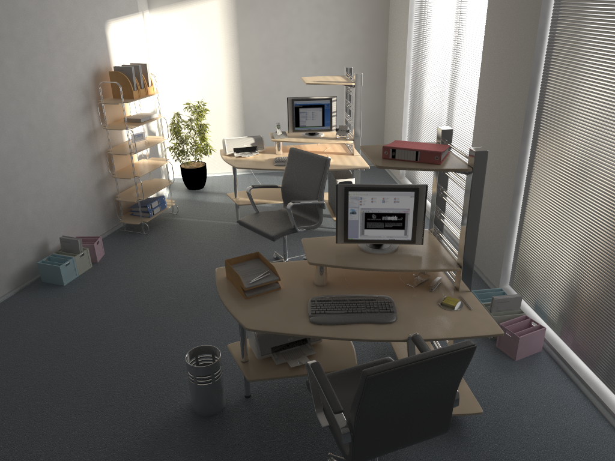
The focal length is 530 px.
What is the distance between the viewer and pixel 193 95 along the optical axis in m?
6.92

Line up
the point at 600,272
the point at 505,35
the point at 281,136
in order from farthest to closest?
the point at 281,136 → the point at 505,35 → the point at 600,272

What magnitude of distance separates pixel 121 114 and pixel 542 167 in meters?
4.08

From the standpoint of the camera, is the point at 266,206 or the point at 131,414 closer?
the point at 131,414

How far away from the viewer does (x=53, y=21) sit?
183 inches

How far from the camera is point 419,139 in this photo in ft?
20.5

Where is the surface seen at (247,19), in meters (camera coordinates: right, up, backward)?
(-0.75, 2.63, -6.64)

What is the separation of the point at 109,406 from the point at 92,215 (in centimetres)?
262

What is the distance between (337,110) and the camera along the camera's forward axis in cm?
726

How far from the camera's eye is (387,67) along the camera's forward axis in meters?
7.09

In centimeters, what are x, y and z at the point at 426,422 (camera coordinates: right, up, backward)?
(52, -83, -231)

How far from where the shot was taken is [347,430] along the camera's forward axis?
218 centimetres

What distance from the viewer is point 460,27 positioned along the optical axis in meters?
4.90

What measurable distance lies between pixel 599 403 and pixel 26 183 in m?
4.63

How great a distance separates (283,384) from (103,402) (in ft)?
3.70

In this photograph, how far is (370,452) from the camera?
225 centimetres

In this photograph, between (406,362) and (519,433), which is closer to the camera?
(406,362)

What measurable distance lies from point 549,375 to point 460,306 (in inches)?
42.7

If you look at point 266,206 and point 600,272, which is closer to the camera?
point 600,272

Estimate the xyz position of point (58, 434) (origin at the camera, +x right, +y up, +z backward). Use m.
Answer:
(-1.45, -1.19, -3.10)

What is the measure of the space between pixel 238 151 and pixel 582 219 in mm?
3501

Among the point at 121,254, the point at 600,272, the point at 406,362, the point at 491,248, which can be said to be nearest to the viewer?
the point at 406,362

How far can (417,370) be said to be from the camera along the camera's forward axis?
2039 mm
